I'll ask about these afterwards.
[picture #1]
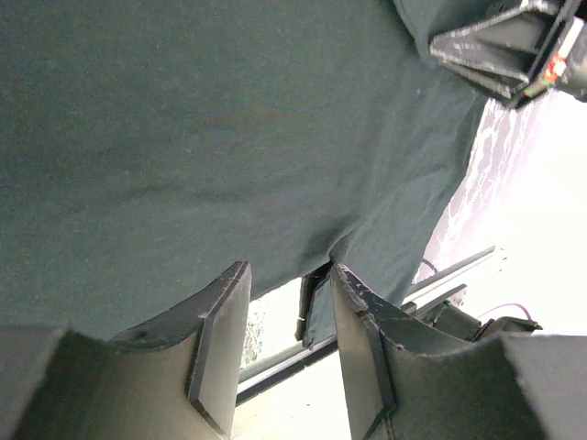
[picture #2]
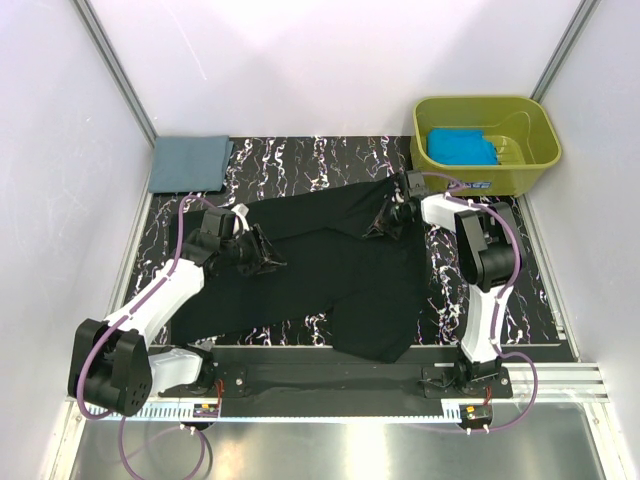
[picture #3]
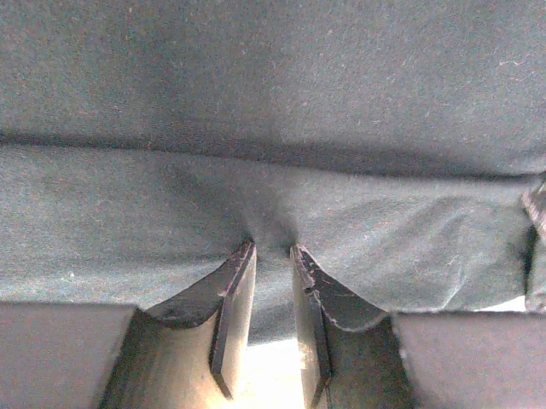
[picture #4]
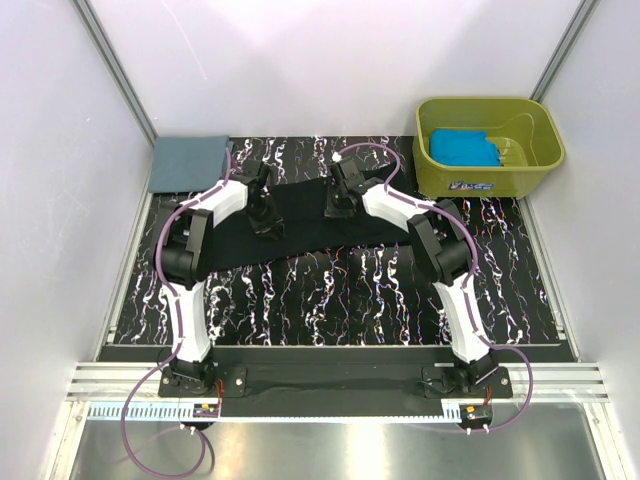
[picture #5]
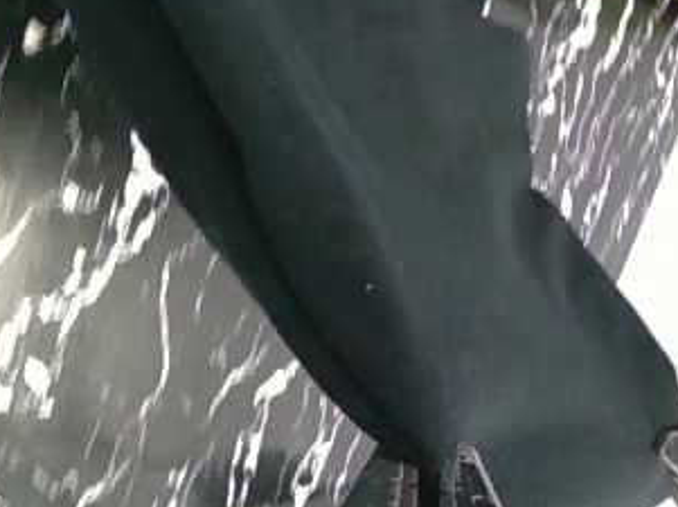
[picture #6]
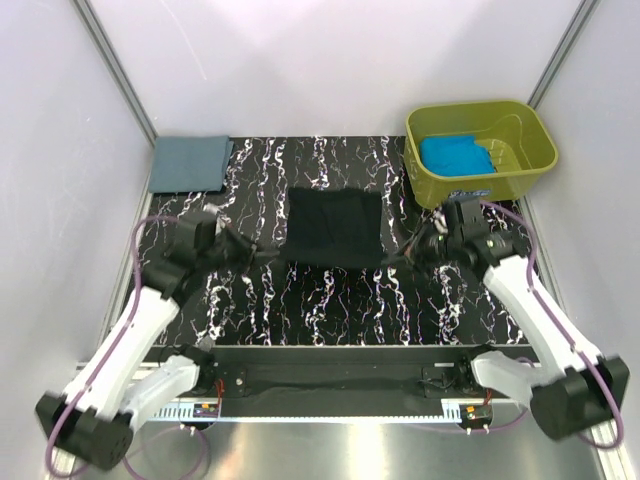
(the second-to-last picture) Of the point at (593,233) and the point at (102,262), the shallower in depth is the point at (102,262).
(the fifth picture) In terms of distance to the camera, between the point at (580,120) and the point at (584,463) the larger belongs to the point at (580,120).
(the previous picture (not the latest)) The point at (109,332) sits 370 mm from the camera.
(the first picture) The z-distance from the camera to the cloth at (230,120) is 218 mm.
